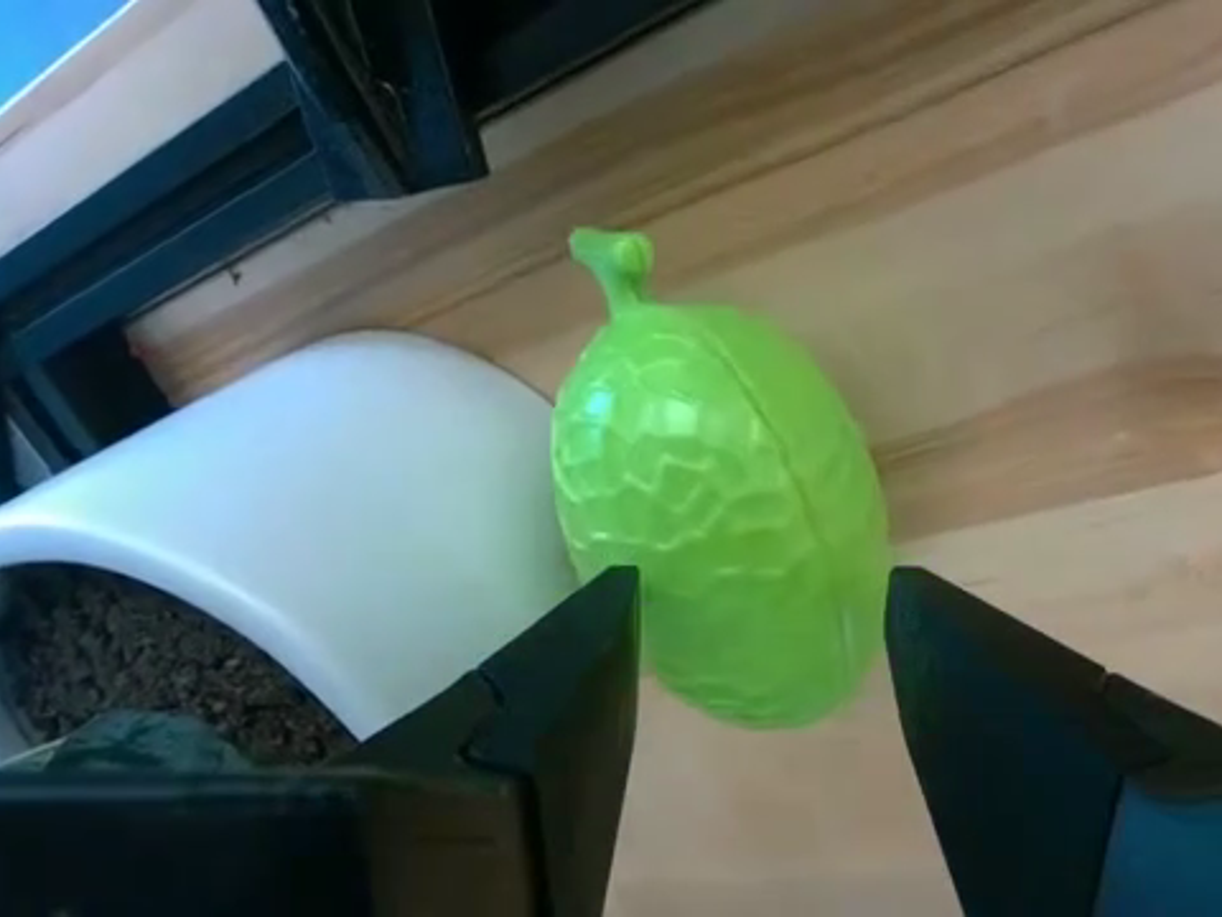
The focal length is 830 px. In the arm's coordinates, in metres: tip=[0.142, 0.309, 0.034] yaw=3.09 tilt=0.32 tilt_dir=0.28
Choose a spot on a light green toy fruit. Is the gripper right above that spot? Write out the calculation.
Light green toy fruit: pixel (724, 485)
Spot straight below the gripper: (789, 586)
Gap right in the picture ~ -0.010 m
Gap up in the picture ~ 0.014 m
Picture right, in the arm's axes = (cos(yaw), sin(yaw)) = (cos(3.09), sin(3.09)) = (-0.999, 0.052)
Picture up, in the arm's axes = (-sin(yaw), cos(yaw)) = (-0.052, -0.999)
Move = gap right * picture right + gap up * picture up = -0.010 * (-0.999, 0.052) + 0.014 * (-0.052, -0.999) = (0.009, -0.015) m
Goal = tip + move = (0.142, 0.309) + (0.009, -0.015) = (0.151, 0.294) m
Length of the move = sqrt(0.009**2 + (-0.015)**2) = 0.017 m
Lined up (within 0.02 m)? 0.017 < 0.02, so yes
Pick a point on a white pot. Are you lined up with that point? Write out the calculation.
White pot: pixel (268, 538)
Spot straight below the gripper: (789, 586)
Gap right in the picture ~ -0.065 m
Gap up in the picture ~ 0.010 m
Picture right, in the arm's axes = (cos(yaw), sin(yaw)) = (cos(3.09), sin(3.09)) = (-0.999, 0.052)
Picture up, in the arm's axes = (-sin(yaw), cos(yaw)) = (-0.052, -0.999)
Move = gap right * picture right + gap up * picture up = -0.065 * (-0.999, 0.052) + 0.010 * (-0.052, -0.999) = (0.064, -0.013) m
Goal = tip + move = (0.142, 0.309) + (0.064, -0.013) = (0.206, 0.296) m
Length of the move = sqrt(0.064**2 + (-0.013)**2) = 0.065 m
Lined up (within 0.02 m)? 0.065 >= 0.02, so no
